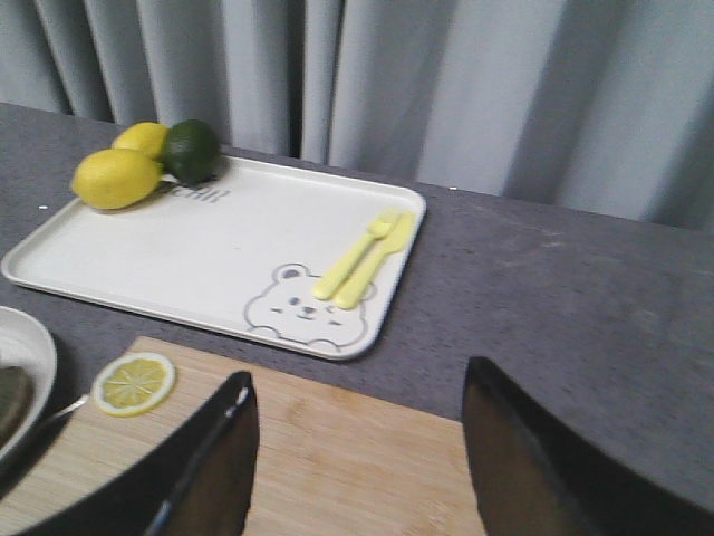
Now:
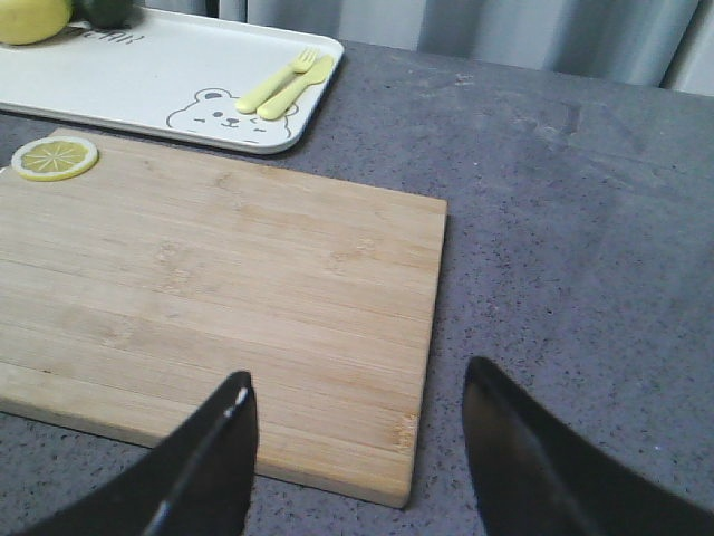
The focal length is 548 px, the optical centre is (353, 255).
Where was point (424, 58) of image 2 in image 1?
[510, 208]
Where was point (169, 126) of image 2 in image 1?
[245, 322]
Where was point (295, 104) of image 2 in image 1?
[372, 283]
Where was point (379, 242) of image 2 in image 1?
[457, 514]
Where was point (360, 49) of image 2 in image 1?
[442, 197]
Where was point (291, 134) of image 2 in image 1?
[367, 329]
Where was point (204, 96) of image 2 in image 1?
[283, 275]
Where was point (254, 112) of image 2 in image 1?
[331, 298]
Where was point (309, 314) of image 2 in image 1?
out of view
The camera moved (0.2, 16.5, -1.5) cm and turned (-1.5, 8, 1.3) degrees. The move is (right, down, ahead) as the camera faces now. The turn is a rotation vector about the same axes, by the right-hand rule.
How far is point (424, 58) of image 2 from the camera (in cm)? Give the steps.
Match in image 1: (510, 208)
Lens distortion: small
Without the rotation = (510, 208) rotated by (1.5, -8, -1.3) degrees = (429, 192)
Disparity in y = 192 - 58 = 134 px
Pixels from centre = 192 - 255 = -63 px
Depth = (focal length * move down - pixels from centre * move ahead) / disparity = (548 * 16.5 - (-63) * (-1.5)) / 134 = (9042 - 94.5) / 134 = 8947.5 / 134 = 66.8 cm
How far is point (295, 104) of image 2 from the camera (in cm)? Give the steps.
Match in image 1: (372, 283)
Lens distortion: small
Without the rotation = (372, 283) rotated by (1.5, -8, -1.3) degrees = (296, 269)
Disparity in y = 269 - 104 = 165 px
Pixels from centre = 269 - 255 = 14 px
Depth = (focal length * move down - pixels from centre * move ahead) / disparity = (548 * 16.5 - 14 * (-1.5)) / 165 = (9042 - (-21)) / 165 = 9063 / 165 = 54.9 cm
